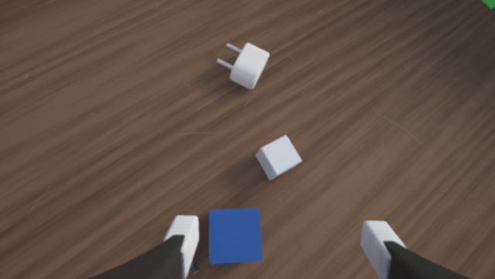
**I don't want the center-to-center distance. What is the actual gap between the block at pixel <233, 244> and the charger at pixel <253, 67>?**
4.2 inches.

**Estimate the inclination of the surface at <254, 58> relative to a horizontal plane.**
0°.

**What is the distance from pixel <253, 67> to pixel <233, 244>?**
5.7 inches.

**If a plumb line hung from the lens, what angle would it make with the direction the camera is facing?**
20°.

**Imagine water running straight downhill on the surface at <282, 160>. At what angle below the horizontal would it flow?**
0°.

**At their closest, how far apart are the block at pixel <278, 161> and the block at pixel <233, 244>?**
1.2 inches.

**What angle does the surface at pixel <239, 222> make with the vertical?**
90°.

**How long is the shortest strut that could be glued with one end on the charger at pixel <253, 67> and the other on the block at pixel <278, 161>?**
2.1 inches.

